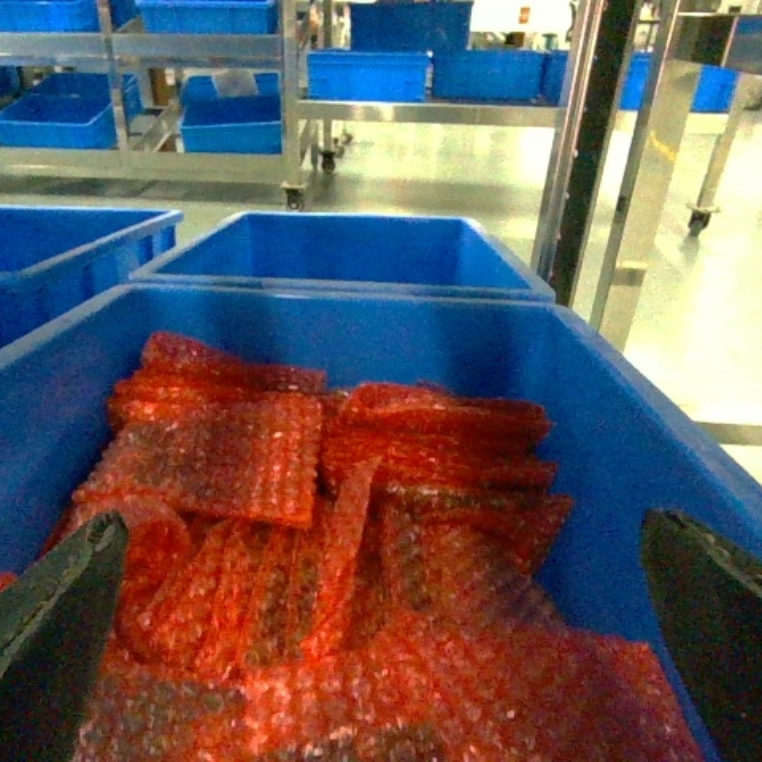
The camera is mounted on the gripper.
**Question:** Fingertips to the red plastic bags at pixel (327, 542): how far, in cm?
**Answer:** About 23.1 cm from the red plastic bags at pixel (327, 542).

